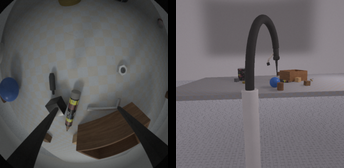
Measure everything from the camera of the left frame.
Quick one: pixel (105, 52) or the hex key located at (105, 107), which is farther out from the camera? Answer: the hex key located at (105, 107)
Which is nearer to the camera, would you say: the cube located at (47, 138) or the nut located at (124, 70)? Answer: the nut
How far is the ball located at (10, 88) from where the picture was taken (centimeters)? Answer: 9.1 cm
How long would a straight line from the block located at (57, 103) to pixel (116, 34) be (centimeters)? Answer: 18.3 cm
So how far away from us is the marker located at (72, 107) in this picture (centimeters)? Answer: 12.8 cm
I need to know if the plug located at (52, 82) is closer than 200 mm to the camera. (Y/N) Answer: Y
